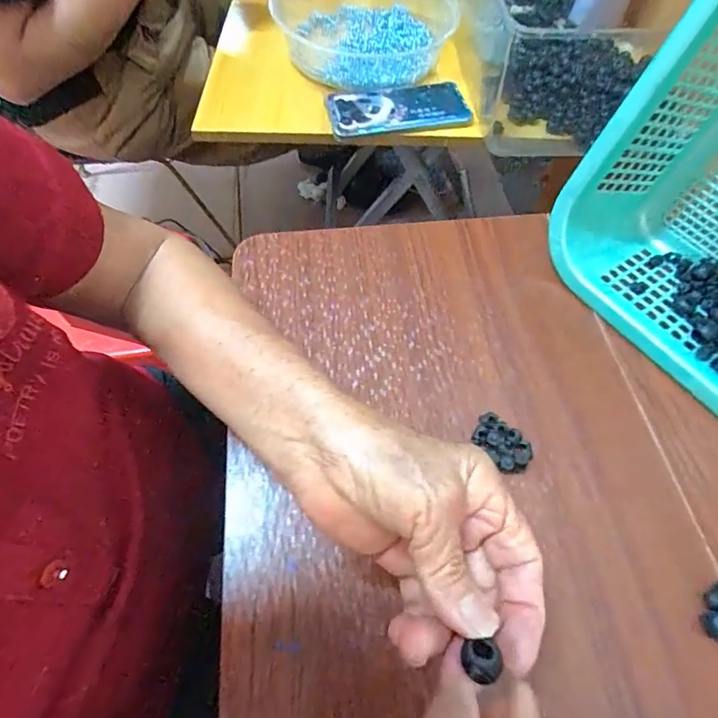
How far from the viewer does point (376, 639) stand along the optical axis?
0.269m

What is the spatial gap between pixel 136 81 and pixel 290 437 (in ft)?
2.350

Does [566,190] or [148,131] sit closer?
[566,190]

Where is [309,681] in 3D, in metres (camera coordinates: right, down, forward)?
(-0.026, 0.168, 0.263)

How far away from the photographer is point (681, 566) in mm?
293

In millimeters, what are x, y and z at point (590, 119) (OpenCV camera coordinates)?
(274, -285, 523)

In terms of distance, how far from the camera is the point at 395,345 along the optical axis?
0.352 m

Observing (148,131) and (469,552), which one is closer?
(469,552)

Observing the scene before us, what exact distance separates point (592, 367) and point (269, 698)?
0.293 meters

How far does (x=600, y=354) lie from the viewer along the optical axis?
353mm

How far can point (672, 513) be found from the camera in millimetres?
306

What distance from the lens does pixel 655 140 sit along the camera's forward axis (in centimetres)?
33.9

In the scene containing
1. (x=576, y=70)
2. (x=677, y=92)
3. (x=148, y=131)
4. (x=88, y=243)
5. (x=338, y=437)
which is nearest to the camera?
(x=338, y=437)

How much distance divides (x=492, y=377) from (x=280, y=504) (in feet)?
0.568

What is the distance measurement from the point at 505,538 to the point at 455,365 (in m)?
0.153

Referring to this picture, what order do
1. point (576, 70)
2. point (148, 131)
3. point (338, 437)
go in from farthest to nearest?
point (148, 131) > point (576, 70) > point (338, 437)

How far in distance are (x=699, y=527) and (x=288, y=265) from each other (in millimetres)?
337

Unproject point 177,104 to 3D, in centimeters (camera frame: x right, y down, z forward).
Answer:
(-28.5, -40.1, 69.0)

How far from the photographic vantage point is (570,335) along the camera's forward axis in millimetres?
361

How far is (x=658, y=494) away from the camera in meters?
0.311

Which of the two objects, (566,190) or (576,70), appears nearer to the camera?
(566,190)

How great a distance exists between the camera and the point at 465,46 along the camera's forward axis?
618mm

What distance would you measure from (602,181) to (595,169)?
0.052 feet
